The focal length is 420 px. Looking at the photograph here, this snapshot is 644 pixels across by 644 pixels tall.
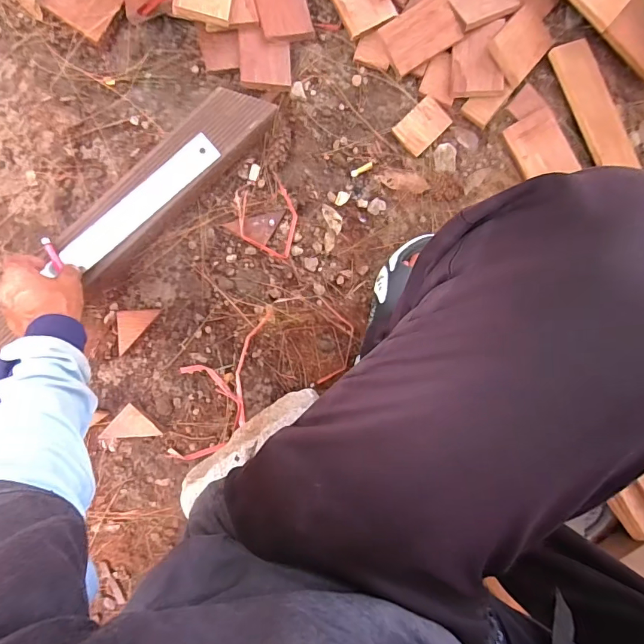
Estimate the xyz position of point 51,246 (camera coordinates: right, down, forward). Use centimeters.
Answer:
(-32.6, -9.1, 51.3)

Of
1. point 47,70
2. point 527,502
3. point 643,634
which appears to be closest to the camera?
point 527,502

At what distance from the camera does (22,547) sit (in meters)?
0.17

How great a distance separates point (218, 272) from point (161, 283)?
0.08 m

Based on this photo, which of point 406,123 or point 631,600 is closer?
point 631,600

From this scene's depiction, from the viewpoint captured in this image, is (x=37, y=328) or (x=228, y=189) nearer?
(x=37, y=328)

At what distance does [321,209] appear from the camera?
585 millimetres

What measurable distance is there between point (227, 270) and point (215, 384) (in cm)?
15.7

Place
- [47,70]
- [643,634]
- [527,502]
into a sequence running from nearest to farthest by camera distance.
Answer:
[527,502] → [643,634] → [47,70]

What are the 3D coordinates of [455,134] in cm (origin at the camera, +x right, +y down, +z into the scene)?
(18.6, -25.9, 58.9)

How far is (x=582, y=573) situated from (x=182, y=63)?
74.9 cm

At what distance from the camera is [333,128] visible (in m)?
0.58

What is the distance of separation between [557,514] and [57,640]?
21.3 cm

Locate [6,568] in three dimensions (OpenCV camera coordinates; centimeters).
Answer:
(-11.7, 9.2, 15.8)

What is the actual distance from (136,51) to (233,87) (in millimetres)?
130

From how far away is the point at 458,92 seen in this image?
0.57m

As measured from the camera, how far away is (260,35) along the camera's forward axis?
543 mm

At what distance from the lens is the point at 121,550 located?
586 mm

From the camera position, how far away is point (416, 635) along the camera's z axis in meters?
0.26

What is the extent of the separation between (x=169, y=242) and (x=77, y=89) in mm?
226

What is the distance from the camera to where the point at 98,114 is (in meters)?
0.56

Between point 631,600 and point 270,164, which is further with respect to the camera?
point 270,164

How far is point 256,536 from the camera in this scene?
30.0 centimetres
